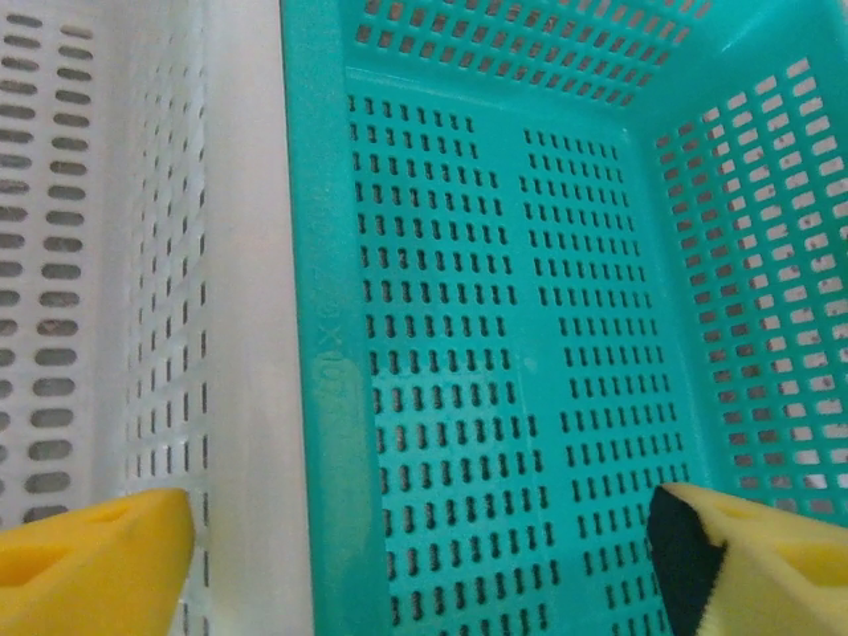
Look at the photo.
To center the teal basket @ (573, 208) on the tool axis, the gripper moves 7.8 cm to the right and 0.4 cm up.
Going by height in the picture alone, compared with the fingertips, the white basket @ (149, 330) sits higher.
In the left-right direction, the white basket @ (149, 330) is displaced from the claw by 7.5 cm to the left.
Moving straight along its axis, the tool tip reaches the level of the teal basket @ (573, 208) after 20.7 cm.
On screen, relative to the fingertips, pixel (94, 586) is lower.
